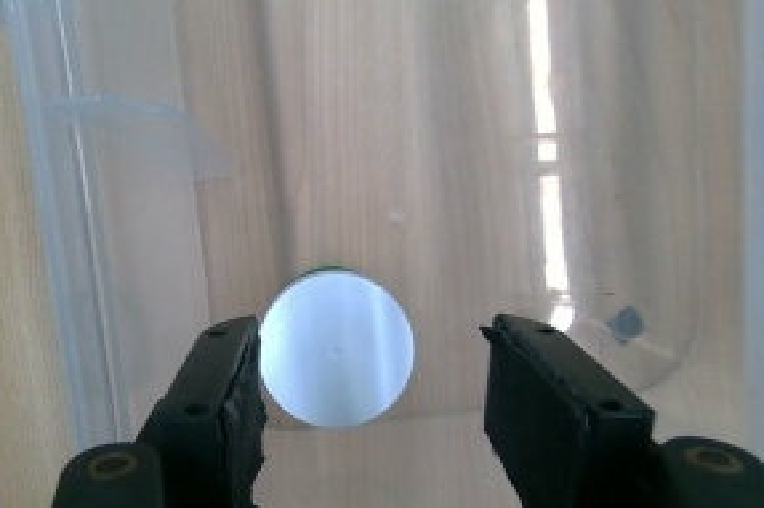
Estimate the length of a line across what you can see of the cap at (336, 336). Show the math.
Physical size ≈ 4.0 cm
Edges: (336, 269), (336, 426)
Apparent size = 426 - 269 = 157 px
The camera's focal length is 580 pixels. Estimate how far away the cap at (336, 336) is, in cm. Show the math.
Distance = focal length × physical size / apparent size = 580 × 4.0 / 157 = 14.8 cm
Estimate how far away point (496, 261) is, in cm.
20.2
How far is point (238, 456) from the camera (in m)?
0.078
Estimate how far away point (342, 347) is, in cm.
14.4
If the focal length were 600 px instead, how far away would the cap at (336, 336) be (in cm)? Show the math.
Distance = focal length × physical size / apparent size = 600 × 4.0 / 157 = 15.3 cm
